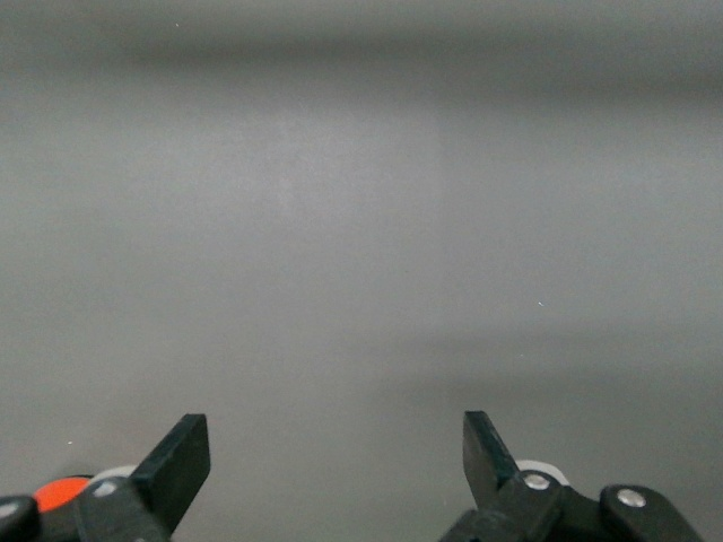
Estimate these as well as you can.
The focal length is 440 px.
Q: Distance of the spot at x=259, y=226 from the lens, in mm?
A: 607mm
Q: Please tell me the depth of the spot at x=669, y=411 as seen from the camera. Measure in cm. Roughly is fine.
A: 62cm
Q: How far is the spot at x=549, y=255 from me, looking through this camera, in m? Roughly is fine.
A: 0.60m
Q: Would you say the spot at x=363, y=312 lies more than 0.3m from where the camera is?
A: Yes
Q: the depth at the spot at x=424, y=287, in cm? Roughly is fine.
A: 61cm
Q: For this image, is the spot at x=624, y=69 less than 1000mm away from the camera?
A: Yes
